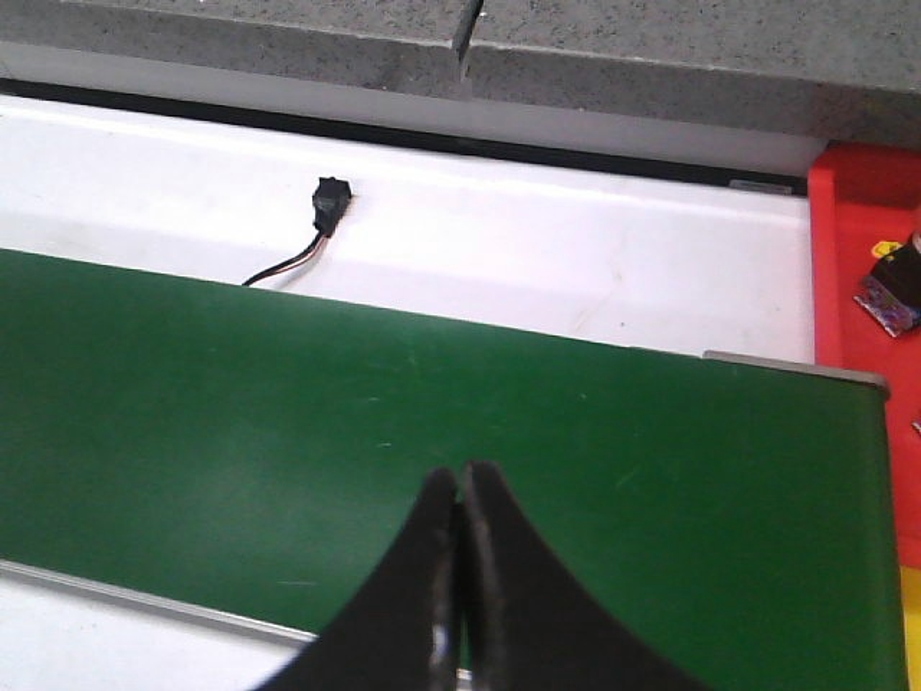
Prompt: so is the red tray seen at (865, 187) left of the tool tip or what
Yes or no?
Response: No

Prompt: What's the approach-axis offset to the red tray from the fingertips? A rough figure will do.
Response: 34 cm

